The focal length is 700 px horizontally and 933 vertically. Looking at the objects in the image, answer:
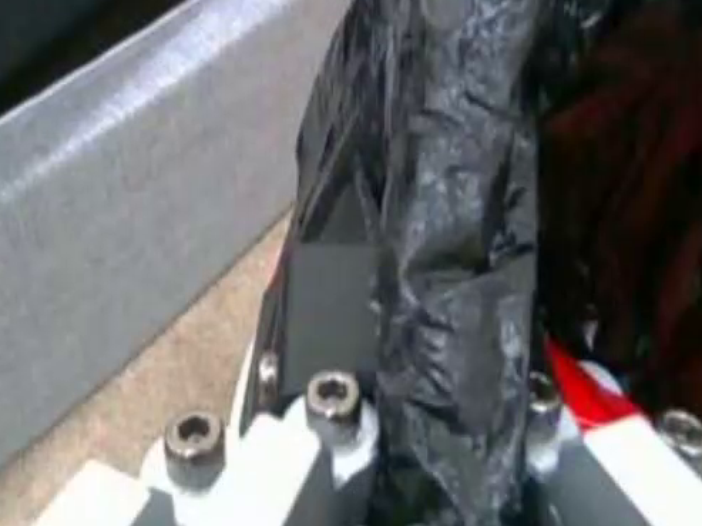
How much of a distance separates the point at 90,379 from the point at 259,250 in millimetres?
168

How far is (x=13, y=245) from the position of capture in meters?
0.41

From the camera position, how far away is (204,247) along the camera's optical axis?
55.7 centimetres

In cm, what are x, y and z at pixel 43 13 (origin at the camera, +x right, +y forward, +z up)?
(-18.2, 39.8, 11.1)

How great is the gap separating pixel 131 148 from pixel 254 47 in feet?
0.36

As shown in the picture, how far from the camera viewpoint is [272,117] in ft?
1.82

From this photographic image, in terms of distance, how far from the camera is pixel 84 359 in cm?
50.4

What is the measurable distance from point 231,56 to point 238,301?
6.56 inches

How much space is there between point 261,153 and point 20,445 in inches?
9.63

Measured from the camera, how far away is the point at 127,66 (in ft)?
1.46

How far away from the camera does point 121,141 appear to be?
445 mm

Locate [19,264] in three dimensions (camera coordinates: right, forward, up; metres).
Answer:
(-0.207, 0.423, -0.001)

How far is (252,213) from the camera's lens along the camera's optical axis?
0.59m

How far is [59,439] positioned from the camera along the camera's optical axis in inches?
20.02

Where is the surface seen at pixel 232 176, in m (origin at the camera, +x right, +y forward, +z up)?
(-0.094, 0.546, 0.052)

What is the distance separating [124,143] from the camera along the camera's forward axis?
446mm
